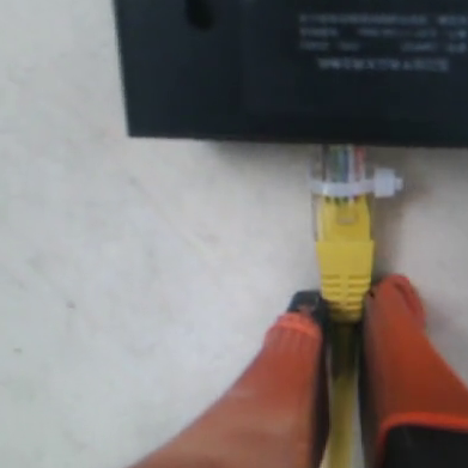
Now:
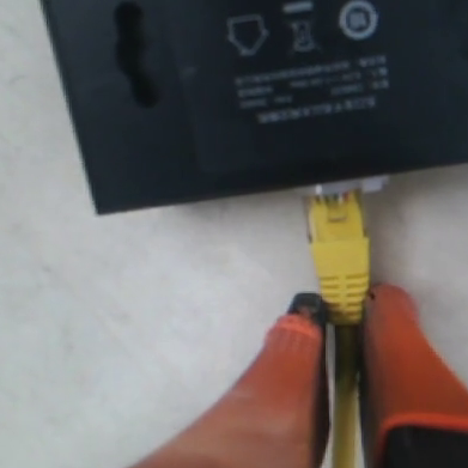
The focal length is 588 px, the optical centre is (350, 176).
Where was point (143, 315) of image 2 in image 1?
[228, 231]
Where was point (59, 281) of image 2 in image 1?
[141, 191]
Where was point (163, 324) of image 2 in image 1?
[249, 242]
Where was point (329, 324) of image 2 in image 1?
on the gripper
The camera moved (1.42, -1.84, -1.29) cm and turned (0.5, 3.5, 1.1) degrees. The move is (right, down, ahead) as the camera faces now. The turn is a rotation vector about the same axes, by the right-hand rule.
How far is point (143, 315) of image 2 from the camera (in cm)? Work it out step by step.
Same point in image 1: (228, 231)
Lens distortion: small
With the camera's turn undone = (228, 231) rotated by (-0.5, -3.5, -1.1) degrees = (191, 240)
Shift in y = 240 - 315 = -75 px
Pixels from centre = 240 - 176 = 64 px
Depth = (focal length × move down - pixels from centre × move ahead) / shift = (588 × (-1.84) - 64 × (-1.29)) / (-75) = (-1081.92 - (-82.56)) / (-75) = -999.36 / (-75) = 13.3 cm
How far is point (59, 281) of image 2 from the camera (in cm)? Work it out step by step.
Same point in image 1: (141, 191)
Lens distortion: small
With the camera's turn undone = (141, 191) rotated by (-0.5, -3.5, -1.1) degrees = (100, 201)
Shift in y = 201 - 281 = -80 px
Pixels from centre = 201 - 176 = 25 px
Depth = (focal length × move down - pixels from centre × move ahead) / shift = (588 × (-1.84) - 25 × (-1.29)) / (-80) = (-1081.92 - (-32.25)) / (-80) = -1049.67 / (-80) = 13.1 cm
